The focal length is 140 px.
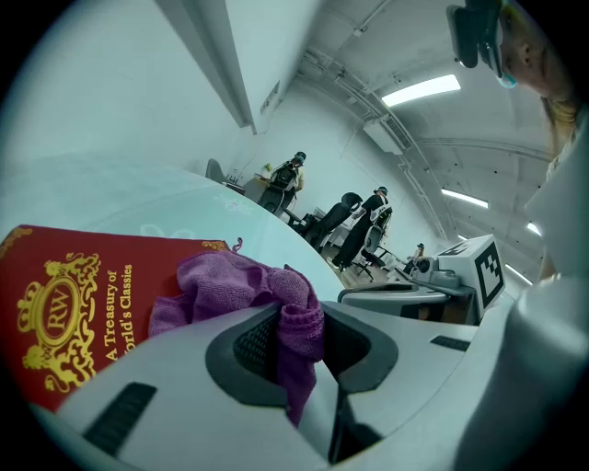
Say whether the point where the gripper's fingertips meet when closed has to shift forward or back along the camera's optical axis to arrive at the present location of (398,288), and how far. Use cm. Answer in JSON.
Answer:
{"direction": "forward", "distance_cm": 3.2}

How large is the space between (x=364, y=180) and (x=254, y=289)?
372.1 cm

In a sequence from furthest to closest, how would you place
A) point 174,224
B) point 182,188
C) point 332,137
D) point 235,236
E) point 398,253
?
point 398,253
point 332,137
point 182,188
point 235,236
point 174,224

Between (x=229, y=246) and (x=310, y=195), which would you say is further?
(x=310, y=195)

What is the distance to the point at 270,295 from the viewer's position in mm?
92

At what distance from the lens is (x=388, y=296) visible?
4.26 inches

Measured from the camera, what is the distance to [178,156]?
769 millimetres

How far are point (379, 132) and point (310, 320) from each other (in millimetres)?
3465

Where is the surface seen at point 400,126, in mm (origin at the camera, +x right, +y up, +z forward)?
(1978, 2029, 1835)

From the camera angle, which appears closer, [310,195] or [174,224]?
[174,224]

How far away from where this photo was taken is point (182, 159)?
0.842m

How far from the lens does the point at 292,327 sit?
0.071m

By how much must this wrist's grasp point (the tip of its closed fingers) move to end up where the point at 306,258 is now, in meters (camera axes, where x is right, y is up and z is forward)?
(0.027, -0.019, 0.306)

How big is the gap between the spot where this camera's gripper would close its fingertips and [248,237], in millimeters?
261

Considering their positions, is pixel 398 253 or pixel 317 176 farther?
pixel 398 253

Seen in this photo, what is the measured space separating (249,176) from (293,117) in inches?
57.99

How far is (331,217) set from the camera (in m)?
1.292

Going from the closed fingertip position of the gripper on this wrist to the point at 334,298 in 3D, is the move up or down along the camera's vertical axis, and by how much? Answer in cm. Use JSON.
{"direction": "down", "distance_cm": 9.5}

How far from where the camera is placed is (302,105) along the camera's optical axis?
2.187 m

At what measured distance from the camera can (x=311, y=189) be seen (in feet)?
9.604

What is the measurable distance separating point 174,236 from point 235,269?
18.3cm

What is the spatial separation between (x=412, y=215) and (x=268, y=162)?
4.793 meters

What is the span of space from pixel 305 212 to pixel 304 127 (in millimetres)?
1800

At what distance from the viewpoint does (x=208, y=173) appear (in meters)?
0.983

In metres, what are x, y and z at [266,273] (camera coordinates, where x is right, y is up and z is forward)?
(-0.022, -0.030, 0.101)

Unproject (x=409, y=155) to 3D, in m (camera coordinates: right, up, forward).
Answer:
(2.750, 1.900, 2.541)

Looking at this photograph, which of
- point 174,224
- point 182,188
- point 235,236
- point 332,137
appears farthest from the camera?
point 332,137
